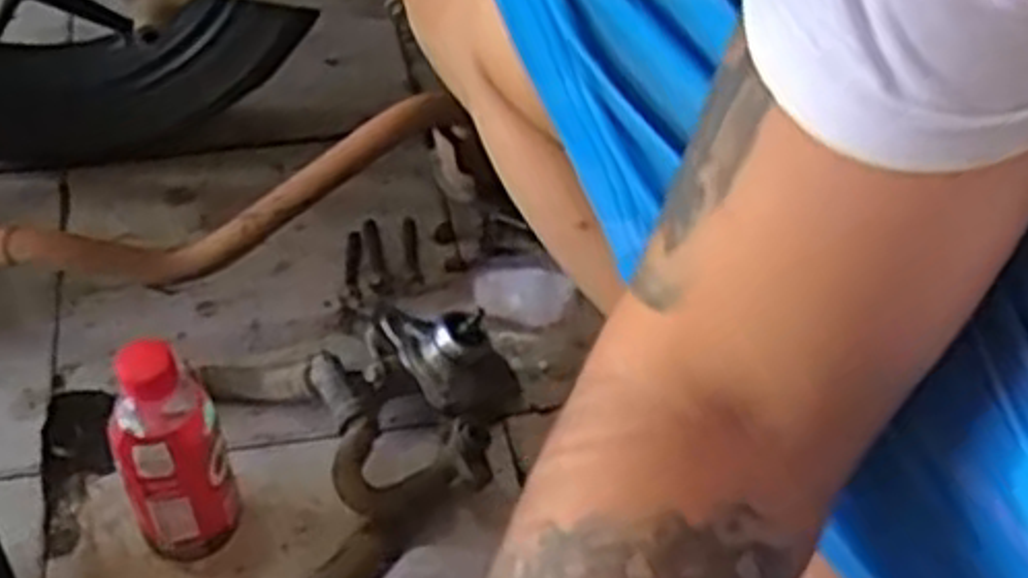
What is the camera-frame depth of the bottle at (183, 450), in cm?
67.0
